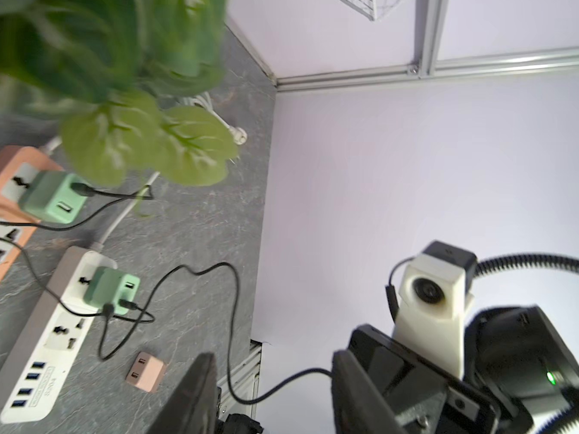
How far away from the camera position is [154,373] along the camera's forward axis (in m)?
0.429

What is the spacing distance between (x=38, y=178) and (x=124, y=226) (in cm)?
14.0

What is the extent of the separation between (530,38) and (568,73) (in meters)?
0.128

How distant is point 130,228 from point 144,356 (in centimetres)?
18.3

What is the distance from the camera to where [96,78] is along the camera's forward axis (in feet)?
0.305

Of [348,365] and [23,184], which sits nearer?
[348,365]

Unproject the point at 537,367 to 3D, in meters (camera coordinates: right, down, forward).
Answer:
(0.174, 0.099, 0.223)

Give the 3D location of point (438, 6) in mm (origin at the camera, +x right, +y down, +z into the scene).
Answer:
(254, -340, 503)

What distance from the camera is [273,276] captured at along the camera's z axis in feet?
2.829

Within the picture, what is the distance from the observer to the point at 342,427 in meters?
0.089

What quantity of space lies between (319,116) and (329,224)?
0.291 meters

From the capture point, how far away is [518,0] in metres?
0.526

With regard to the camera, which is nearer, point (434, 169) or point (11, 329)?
point (11, 329)

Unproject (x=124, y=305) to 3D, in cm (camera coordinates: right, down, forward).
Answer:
(-17.4, 8.7, 29.7)

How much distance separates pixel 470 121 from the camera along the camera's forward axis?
2.355 feet

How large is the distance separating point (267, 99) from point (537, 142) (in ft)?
2.057

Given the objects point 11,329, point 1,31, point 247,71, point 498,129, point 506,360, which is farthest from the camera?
point 498,129

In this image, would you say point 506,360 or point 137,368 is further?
point 137,368

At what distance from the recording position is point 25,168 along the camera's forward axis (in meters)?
0.244

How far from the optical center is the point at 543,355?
0.729ft

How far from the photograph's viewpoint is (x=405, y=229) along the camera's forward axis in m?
0.756

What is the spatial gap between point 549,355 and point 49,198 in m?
0.399

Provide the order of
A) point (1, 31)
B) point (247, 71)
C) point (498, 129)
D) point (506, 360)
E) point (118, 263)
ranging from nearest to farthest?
point (1, 31), point (506, 360), point (118, 263), point (247, 71), point (498, 129)
